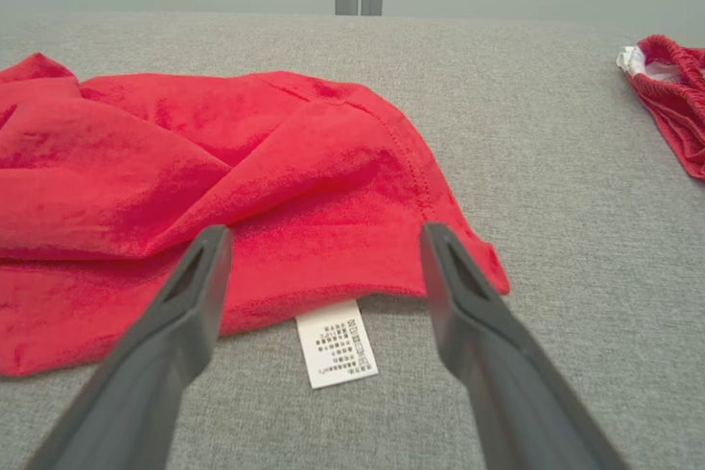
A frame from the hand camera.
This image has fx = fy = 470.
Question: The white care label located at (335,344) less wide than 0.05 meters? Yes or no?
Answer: yes

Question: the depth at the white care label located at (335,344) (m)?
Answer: approx. 0.18 meters

